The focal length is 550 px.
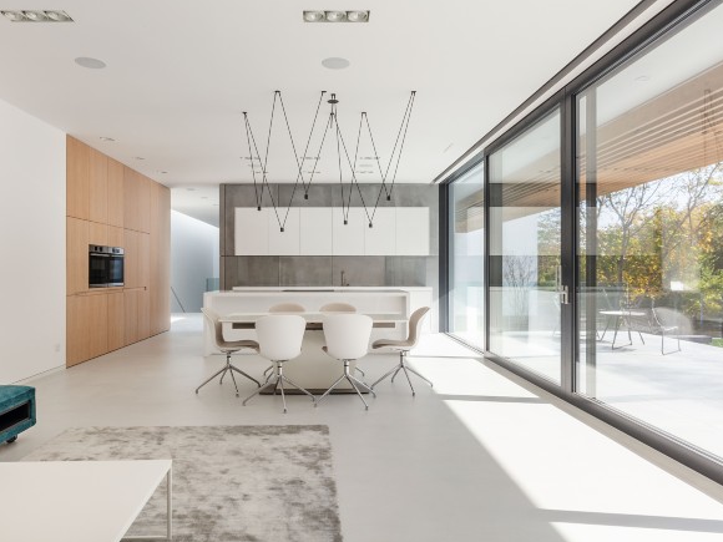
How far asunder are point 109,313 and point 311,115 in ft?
14.3

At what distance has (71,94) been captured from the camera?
17.1ft

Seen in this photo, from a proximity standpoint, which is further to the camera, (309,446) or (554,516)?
(309,446)

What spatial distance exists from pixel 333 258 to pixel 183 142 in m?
3.92

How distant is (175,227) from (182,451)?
13.8 meters

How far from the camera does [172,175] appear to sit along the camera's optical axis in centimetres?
948

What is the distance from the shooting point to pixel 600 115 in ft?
14.9

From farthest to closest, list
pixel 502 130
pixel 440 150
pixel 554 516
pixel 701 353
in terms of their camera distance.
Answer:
1. pixel 440 150
2. pixel 502 130
3. pixel 701 353
4. pixel 554 516

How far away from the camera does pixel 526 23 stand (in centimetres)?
382

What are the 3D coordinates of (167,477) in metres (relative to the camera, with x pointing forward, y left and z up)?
(2.28, 0.81, -0.87)

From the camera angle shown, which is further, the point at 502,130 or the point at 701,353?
the point at 502,130

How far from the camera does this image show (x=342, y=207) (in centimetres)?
1031

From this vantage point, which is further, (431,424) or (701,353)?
(431,424)

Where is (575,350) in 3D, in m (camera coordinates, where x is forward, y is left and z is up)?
(4.89, -1.89, -0.70)

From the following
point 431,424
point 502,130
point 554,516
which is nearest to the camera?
point 554,516

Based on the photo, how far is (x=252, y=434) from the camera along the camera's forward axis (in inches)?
157

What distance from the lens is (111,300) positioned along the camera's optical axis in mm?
8015

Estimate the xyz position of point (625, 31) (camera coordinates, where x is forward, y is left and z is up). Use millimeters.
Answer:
(3890, -1855, 1686)

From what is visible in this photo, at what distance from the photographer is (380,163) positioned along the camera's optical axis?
28.5 ft

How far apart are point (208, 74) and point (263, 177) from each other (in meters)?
5.03

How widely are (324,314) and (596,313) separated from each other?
8.05ft

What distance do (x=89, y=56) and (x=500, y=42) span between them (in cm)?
322

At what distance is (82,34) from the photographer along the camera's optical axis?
12.7 ft
